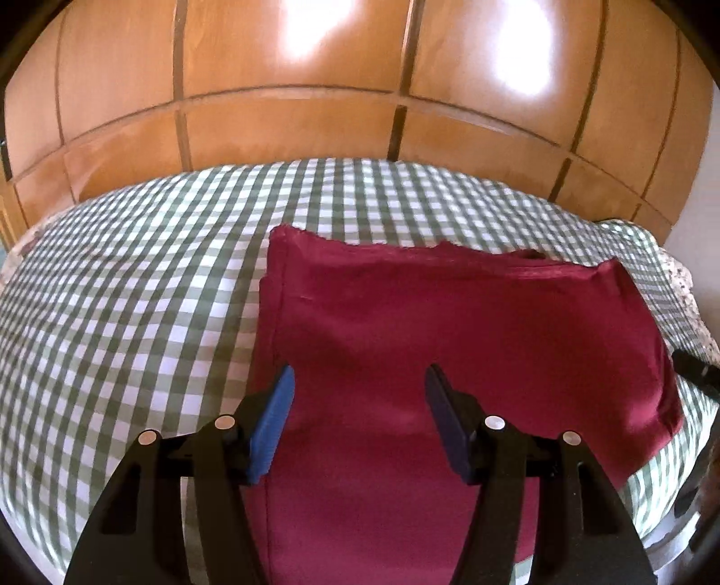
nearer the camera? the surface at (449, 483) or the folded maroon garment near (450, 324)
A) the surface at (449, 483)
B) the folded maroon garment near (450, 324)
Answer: A)
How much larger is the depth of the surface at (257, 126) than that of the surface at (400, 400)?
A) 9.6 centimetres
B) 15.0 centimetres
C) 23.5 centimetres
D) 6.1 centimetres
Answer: C)
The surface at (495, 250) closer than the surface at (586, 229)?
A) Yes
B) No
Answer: A)
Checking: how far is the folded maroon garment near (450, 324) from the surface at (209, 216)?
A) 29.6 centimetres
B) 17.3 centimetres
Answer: A)
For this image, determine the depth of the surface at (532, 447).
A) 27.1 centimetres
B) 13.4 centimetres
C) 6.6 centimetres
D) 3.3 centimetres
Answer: C)
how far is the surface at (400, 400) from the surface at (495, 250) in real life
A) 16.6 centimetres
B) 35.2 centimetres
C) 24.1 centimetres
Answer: C)
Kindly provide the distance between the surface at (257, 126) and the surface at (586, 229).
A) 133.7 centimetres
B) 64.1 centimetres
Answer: B)
